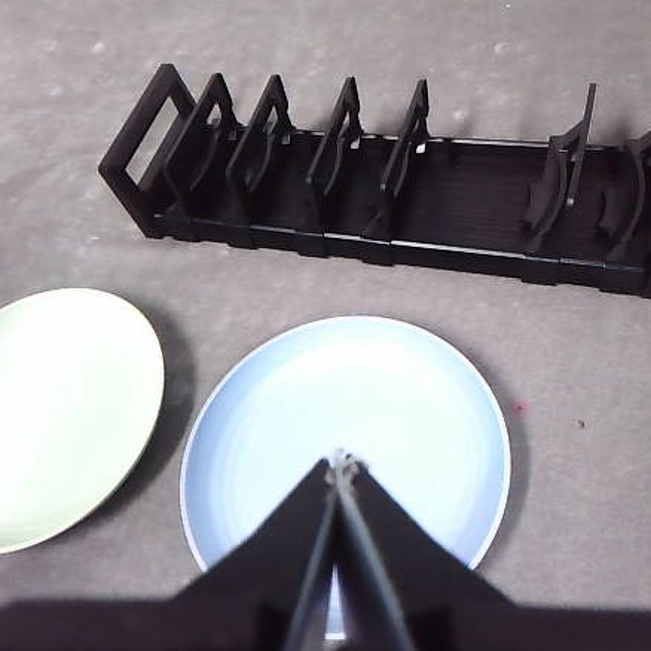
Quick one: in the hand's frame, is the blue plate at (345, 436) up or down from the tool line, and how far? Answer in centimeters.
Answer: 14.1 centimetres down
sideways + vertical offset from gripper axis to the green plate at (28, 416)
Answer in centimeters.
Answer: 23.2 centimetres left, 15.7 centimetres down
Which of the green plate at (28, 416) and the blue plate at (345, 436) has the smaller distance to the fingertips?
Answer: the blue plate
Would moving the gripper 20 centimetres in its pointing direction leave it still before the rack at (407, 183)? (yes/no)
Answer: yes
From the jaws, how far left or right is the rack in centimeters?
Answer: 4.9 centimetres right
